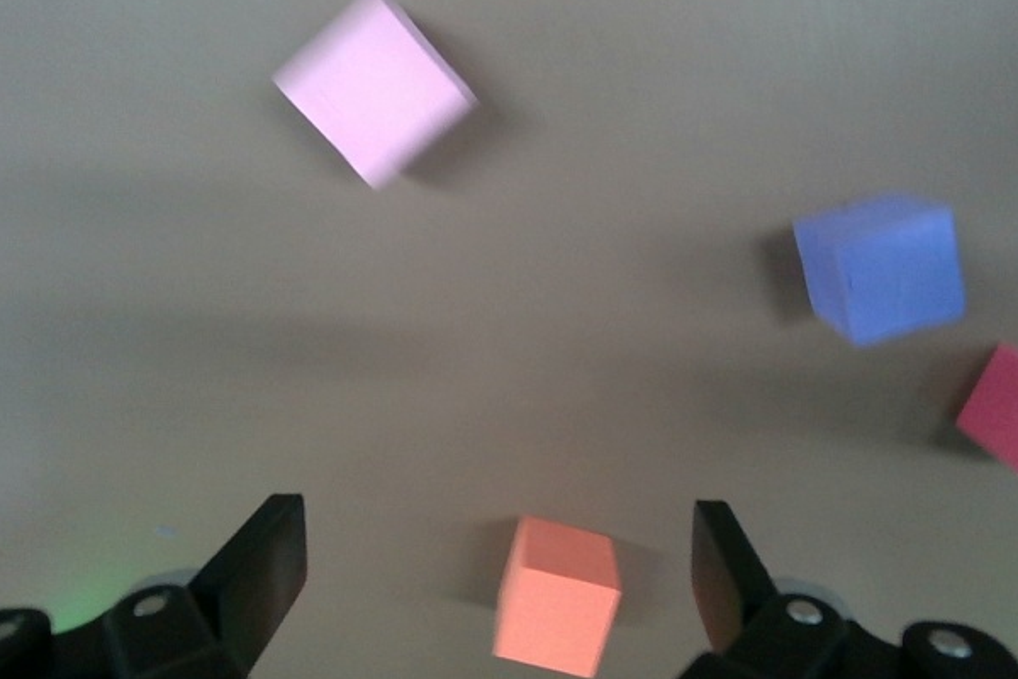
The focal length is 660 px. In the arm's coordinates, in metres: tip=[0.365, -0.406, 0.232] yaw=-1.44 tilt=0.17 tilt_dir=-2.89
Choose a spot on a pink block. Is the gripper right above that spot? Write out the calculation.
Pink block: pixel (369, 82)
Spot straight below the gripper: (515, 286)
Gap right in the image ~ -0.063 m
Gap up in the image ~ 0.117 m
Image right, in the arm's axes = (cos(yaw), sin(yaw)) = (cos(-1.44), sin(-1.44)) = (0.130, -0.991)
Image up, in the arm's axes = (-sin(yaw), cos(yaw)) = (0.991, 0.130)
Move = gap right * image right + gap up * image up = -0.063 * (0.130, -0.991) + 0.117 * (0.991, 0.130) = (0.108, 0.078) m
Goal = tip + move = (0.365, -0.406) + (0.108, 0.078) = (0.473, -0.328) m
Length of the move = sqrt(0.108**2 + 0.078**2) = 0.133 m
Lined up (within 0.02 m)? 0.133 >= 0.02, so no
